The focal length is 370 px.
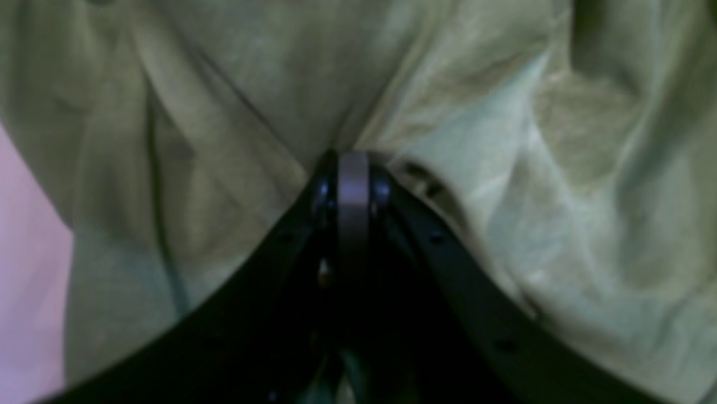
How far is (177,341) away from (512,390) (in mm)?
48

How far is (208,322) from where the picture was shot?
0.060 metres

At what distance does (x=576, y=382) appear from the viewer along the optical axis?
0.050 metres

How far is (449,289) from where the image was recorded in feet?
0.222

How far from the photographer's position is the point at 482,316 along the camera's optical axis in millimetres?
62

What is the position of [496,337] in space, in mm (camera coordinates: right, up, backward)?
(22, -21, -58)

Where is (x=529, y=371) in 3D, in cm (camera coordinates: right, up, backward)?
(2.4, -2.4, -5.2)

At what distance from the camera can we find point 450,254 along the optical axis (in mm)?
78

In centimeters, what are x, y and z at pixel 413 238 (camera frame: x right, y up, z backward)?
(1.2, -0.8, -8.3)

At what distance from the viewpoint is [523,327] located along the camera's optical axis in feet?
0.198

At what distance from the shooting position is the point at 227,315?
0.062m

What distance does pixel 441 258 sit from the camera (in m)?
0.077

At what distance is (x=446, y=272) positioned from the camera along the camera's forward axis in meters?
0.072
